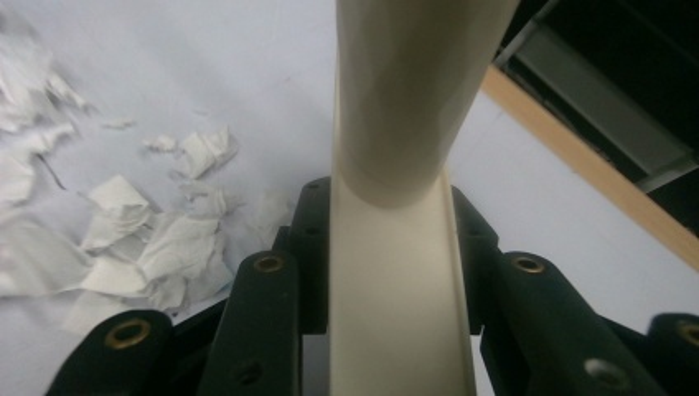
| measured depth of the spot at pixel (574, 84) | 53.3 inches. |
| distance camera to the brush at (399, 273) | 3.0 inches. |
| nearer item, the spot at pixel (145, 202) vs the spot at pixel (355, 263) | The spot at pixel (355, 263). |
| the spot at pixel (27, 159) depth (from camera) | 5.8 inches. |
| the spot at pixel (574, 84)–the brush at (399, 273) distance | 62.8 inches. |
| depth of the spot at pixel (337, 294) | 2.9 inches. |
